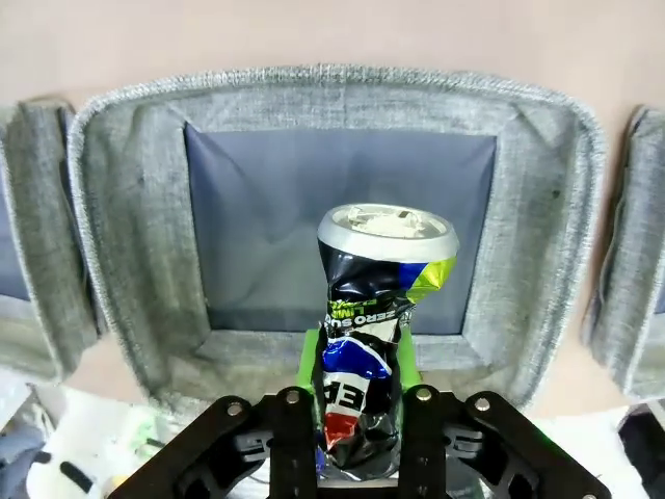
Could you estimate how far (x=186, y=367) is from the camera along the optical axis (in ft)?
0.92

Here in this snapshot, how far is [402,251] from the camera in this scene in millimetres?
113

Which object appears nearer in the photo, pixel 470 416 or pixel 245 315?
pixel 470 416

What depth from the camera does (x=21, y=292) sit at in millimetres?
298

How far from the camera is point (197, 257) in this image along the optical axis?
0.27 meters

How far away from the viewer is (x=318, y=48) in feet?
0.70

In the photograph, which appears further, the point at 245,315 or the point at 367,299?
the point at 245,315

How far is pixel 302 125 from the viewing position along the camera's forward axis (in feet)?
0.74

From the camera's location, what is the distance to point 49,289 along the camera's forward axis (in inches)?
8.48

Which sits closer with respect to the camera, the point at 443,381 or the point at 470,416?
the point at 470,416

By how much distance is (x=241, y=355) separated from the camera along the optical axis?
298 mm

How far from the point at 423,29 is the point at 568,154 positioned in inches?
4.63

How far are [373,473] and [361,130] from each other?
0.19 m

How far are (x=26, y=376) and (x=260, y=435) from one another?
0.30 metres

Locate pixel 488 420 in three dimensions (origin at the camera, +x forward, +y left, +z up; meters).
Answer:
(0.092, -0.043, -0.046)

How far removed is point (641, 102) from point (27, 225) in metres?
0.46

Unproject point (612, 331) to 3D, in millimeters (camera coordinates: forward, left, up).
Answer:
(235, -217, -60)

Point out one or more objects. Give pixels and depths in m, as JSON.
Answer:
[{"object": "can", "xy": [379, 272], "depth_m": 0.116}]
